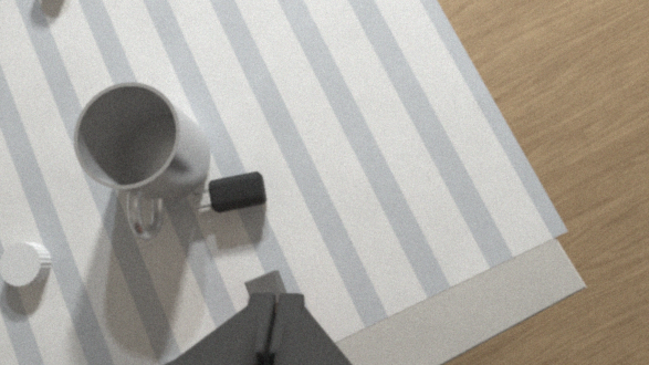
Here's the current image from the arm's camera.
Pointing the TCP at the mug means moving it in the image up.
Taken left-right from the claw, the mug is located fifteen centimetres to the left.
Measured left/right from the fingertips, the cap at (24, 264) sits twenty-four centimetres to the left.
